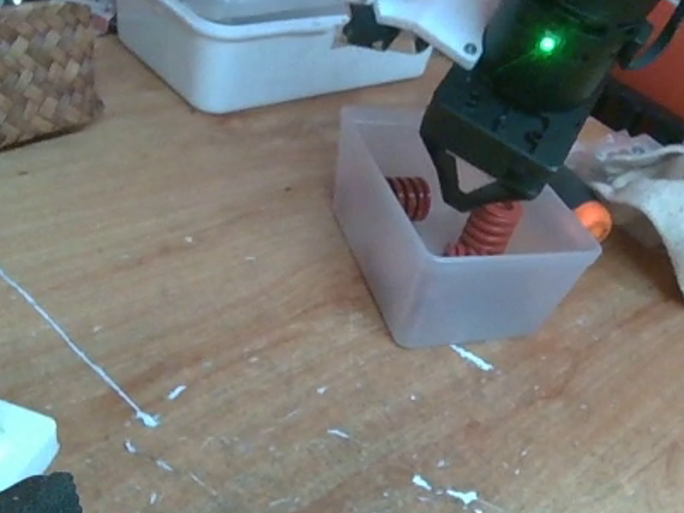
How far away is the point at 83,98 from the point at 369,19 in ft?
0.658

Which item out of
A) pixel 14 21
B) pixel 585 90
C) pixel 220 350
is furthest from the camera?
pixel 14 21

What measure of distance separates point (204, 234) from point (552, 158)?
0.208 m

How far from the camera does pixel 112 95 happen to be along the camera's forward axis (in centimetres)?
50.1

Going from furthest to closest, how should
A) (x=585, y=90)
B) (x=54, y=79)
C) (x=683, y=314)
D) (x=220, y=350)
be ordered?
(x=683, y=314) → (x=54, y=79) → (x=220, y=350) → (x=585, y=90)

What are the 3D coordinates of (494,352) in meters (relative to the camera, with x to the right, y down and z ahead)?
(0.087, 0.055, 0.375)

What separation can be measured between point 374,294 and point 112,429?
158 millimetres

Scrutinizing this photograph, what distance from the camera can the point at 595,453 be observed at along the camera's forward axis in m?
0.332

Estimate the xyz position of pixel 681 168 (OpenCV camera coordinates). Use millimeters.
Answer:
(239, -62, 453)

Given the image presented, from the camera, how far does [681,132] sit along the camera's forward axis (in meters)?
0.667

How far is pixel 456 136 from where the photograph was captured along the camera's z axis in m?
0.305

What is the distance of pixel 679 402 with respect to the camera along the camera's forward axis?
37.3 centimetres

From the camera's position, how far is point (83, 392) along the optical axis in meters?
0.302

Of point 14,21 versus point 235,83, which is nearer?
point 14,21

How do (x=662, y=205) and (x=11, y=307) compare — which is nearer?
(x=11, y=307)

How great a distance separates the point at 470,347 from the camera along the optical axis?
1.228 ft

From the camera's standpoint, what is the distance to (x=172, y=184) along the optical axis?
433 mm

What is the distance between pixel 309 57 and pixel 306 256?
19.5 cm

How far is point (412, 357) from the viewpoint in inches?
14.15

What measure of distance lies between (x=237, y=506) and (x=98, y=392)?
83 mm

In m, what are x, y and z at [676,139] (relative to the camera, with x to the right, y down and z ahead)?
(0.347, -0.121, 0.669)

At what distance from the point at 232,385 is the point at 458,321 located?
12.2 cm

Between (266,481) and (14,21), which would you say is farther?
(14,21)
